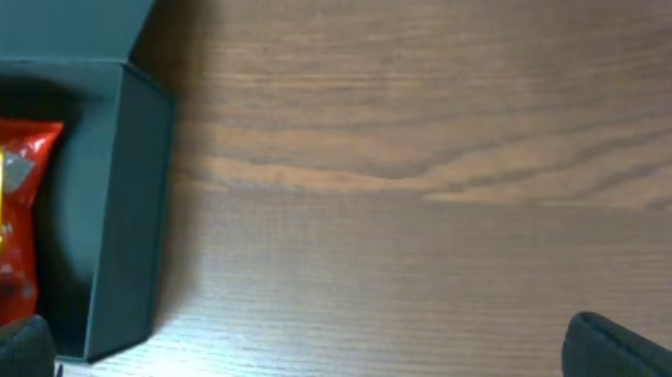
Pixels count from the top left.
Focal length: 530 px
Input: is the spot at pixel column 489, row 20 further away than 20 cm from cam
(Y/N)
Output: Y
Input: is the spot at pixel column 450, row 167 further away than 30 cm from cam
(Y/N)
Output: Y
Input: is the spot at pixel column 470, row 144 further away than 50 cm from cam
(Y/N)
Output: N
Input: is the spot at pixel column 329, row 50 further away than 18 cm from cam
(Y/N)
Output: Y
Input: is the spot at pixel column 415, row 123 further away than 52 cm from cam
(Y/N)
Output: N
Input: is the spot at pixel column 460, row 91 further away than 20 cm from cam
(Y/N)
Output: Y
